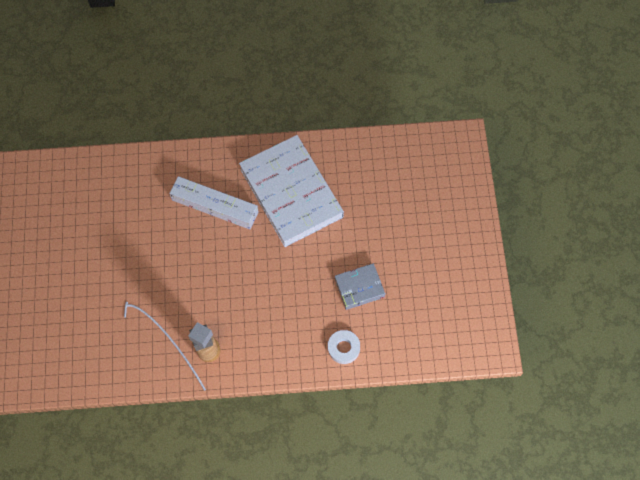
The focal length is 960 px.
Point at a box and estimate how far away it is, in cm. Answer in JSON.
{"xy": [214, 202], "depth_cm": 212.5}
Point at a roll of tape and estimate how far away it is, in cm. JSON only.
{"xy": [349, 339], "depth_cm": 202.7}
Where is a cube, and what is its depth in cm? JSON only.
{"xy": [200, 335], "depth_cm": 188.1}
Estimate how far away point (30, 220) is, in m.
2.155
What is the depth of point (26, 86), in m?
3.285
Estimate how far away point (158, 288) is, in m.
2.093
